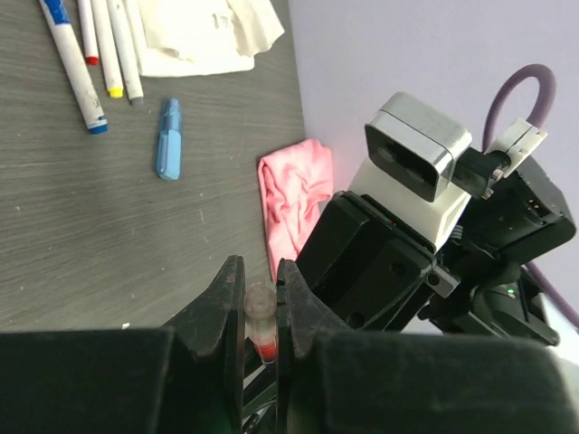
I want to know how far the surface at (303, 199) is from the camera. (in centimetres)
About 66 centimetres
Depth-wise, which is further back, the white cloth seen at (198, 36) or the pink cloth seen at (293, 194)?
The pink cloth
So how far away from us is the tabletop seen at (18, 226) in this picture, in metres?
About 0.25 metres
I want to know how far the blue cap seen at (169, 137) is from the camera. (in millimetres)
About 378 millimetres
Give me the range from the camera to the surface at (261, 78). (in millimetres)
About 605 millimetres
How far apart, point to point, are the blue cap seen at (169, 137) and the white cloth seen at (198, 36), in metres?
About 0.13 metres
